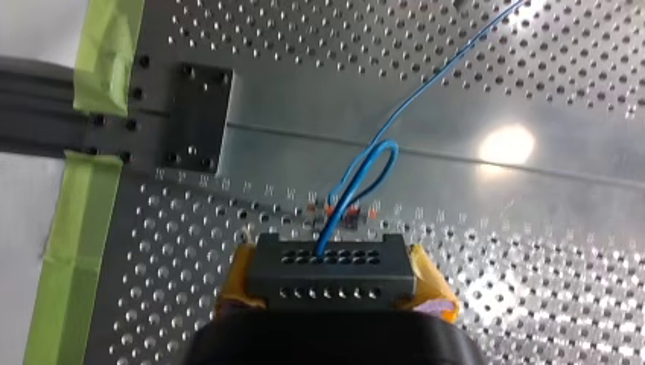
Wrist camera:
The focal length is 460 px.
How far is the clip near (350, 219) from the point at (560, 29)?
I'd say 10.9 inches.

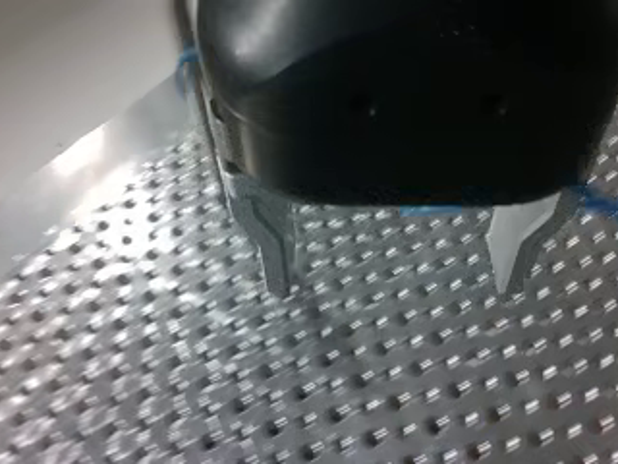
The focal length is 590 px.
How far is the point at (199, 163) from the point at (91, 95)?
I'd say 4.9 inches.

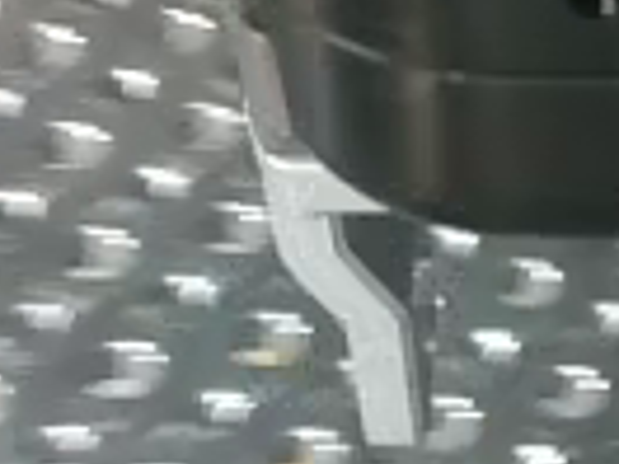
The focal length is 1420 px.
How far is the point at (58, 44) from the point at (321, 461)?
I'd say 3.3 inches.

